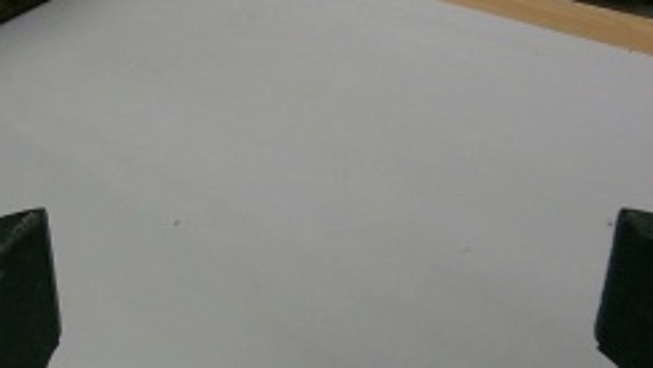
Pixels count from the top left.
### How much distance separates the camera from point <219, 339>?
23.5cm.

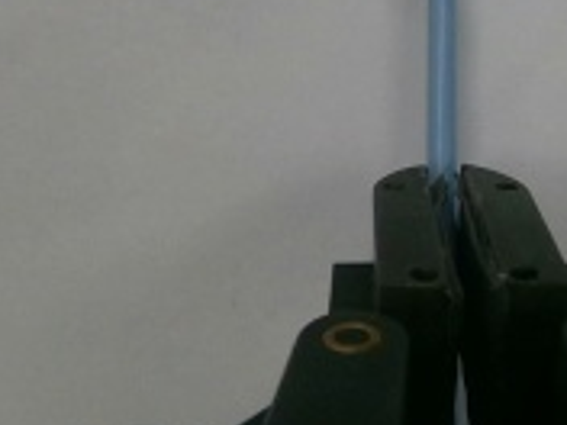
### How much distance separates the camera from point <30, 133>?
12.0cm.

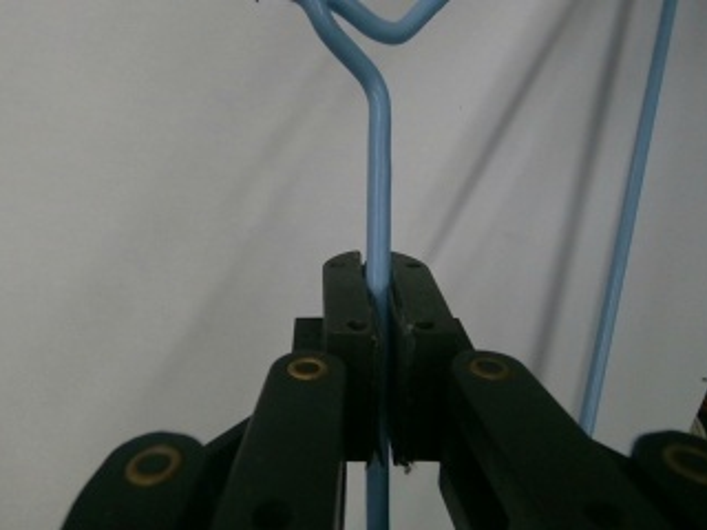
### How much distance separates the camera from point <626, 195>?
16.7cm.

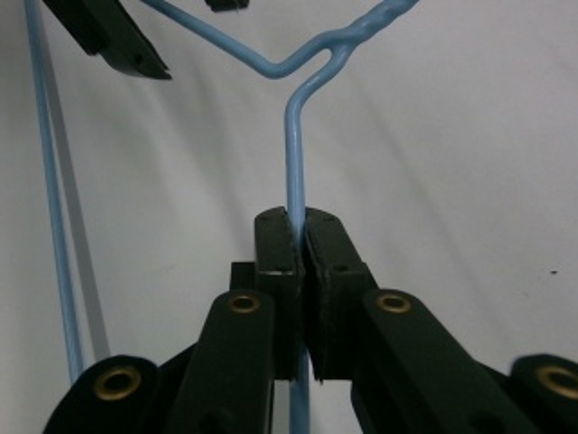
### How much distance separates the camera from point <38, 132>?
16.3cm.

